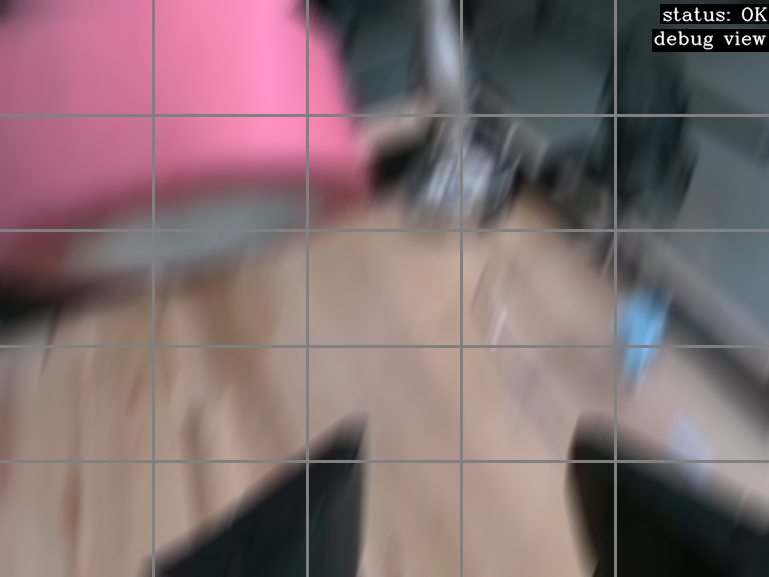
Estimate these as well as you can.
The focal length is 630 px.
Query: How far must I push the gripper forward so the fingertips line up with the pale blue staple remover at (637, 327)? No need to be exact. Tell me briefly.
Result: Approx. 34 centimetres.
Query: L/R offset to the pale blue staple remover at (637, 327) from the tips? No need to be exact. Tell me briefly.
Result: For the pale blue staple remover at (637, 327): 15 centimetres to the right.
